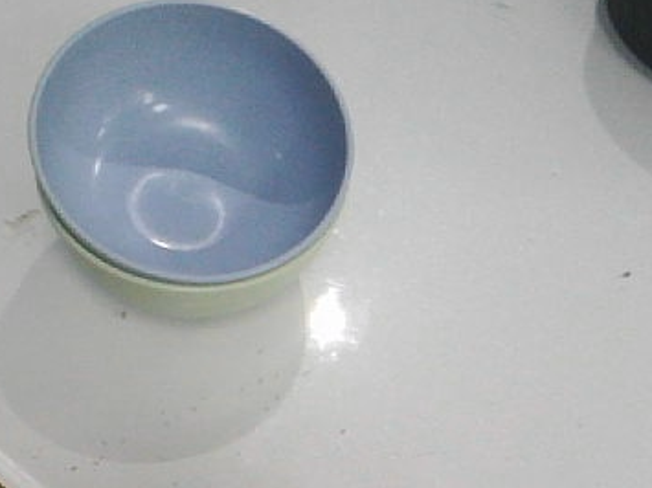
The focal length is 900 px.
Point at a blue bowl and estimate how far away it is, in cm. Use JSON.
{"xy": [188, 133], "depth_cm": 43.1}
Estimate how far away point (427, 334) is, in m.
0.42
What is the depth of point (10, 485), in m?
0.38
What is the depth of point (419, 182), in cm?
46.4
